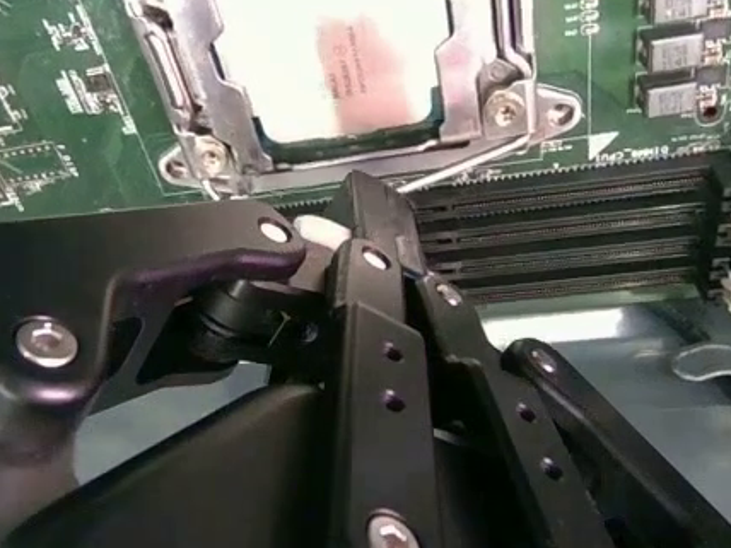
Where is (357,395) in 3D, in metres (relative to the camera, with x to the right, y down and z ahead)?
(-0.001, 0.014, 0.081)

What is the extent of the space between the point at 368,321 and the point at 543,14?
0.084 metres

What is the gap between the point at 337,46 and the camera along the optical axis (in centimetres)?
14.1

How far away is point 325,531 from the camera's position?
0.208 feet

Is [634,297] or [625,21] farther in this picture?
[634,297]

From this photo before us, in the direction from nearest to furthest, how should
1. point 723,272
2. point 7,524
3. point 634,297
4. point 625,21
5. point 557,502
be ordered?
point 7,524 → point 557,502 → point 625,21 → point 723,272 → point 634,297

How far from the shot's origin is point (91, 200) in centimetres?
18.1

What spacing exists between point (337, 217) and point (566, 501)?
0.083 m

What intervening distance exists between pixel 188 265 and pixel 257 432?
27 millimetres

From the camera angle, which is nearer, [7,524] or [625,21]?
[7,524]

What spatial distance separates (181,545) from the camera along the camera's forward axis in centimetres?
6.1

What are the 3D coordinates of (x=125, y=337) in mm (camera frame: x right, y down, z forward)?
(-33, 9, 90)

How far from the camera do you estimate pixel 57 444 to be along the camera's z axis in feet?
0.223

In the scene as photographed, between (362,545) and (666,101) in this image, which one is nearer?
(362,545)

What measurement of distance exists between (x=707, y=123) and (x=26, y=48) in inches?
6.28

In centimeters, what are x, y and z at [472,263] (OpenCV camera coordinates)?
(2.9, -0.3, 18.6)

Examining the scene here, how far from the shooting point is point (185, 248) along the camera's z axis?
0.095 metres

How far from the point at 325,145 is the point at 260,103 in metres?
0.018

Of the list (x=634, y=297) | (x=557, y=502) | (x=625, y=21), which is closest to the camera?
(x=557, y=502)

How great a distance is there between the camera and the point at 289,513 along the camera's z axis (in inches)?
2.78

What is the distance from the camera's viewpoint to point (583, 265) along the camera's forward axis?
0.185 metres

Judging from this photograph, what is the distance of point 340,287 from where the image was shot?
10.7 centimetres

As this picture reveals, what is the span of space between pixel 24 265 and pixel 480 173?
0.117m
